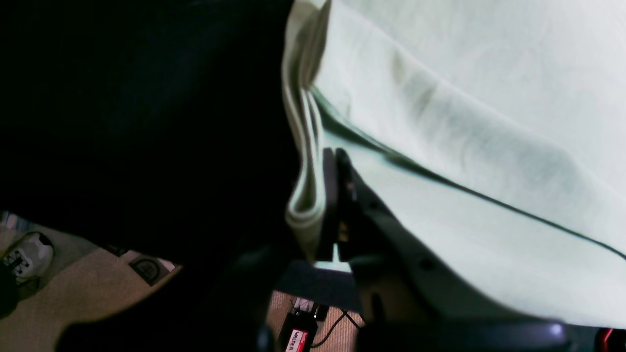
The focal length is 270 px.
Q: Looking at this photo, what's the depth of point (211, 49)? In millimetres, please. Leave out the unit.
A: 119
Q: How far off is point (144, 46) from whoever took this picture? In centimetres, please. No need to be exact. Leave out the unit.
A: 11
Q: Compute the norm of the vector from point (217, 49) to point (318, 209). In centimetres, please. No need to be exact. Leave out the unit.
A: 9
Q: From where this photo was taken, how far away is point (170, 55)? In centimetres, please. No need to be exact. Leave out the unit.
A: 12
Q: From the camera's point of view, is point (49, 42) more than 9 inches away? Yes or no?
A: no
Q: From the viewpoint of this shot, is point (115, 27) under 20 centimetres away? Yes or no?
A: yes
